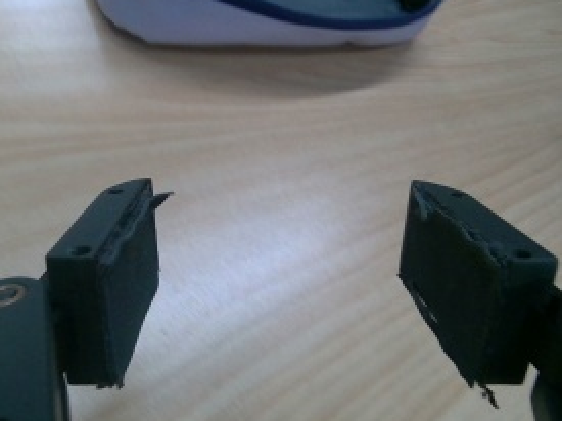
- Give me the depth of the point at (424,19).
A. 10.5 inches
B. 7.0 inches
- A. 10.5 inches
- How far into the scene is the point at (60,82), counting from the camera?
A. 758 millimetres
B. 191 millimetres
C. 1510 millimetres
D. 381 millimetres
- B. 191 millimetres
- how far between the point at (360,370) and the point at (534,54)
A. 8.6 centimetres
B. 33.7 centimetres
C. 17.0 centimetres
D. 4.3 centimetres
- B. 33.7 centimetres
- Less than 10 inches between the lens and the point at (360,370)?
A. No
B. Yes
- B. Yes
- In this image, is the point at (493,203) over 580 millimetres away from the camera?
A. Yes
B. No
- B. No
